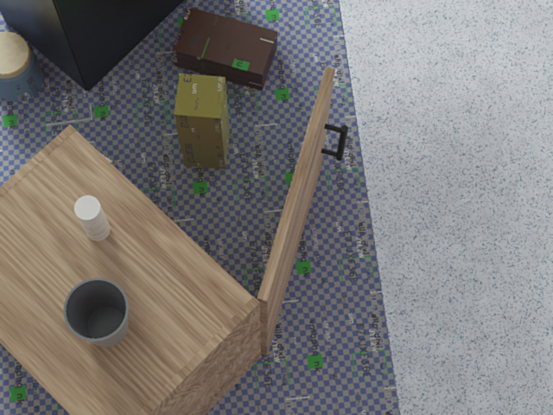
When you look at this picture and think about how far things are from the camera, which would you say is nearer, the point at (x=365, y=156) or the cylinder seen at (x=92, y=218)?
cylinder seen at (x=92, y=218)

Is the box seen at (x=202, y=120) located more distant from the camera compared to the cup seen at (x=98, y=311)? (Y/N)
Y

Can you measure the cup seen at (x=98, y=311) to the box seen at (x=202, y=120), in meters? Just the number.
0.40

How far does the camera sit from the point at (x=369, y=272), in meters? Just the number.
1.73

